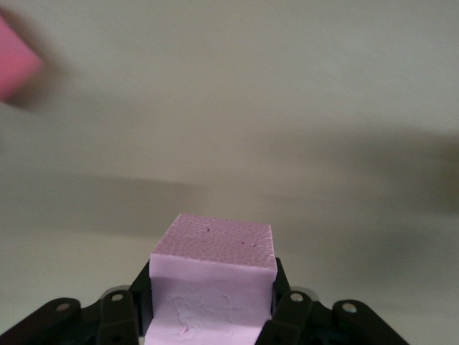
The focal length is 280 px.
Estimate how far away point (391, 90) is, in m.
0.275
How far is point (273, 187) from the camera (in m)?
0.302
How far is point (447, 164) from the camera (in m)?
0.304
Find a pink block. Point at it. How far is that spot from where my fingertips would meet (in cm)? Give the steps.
Where the fingertips would meet: pixel (214, 280), depth: about 16.4 cm
Pink block: pixel (214, 269), depth: about 13.0 cm
Forward = object depth - fingertip depth = 13.0 - 16.4 = -3.4 cm
Right of the fingertips: about 0.2 cm
Down from the fingertips: about -1.9 cm
Total distance = sqrt(forward^2 + right^2 + down^2) = sqrt((-3.4)^2 + 0.2^2 + (-1.9)^2) = 3.9 cm
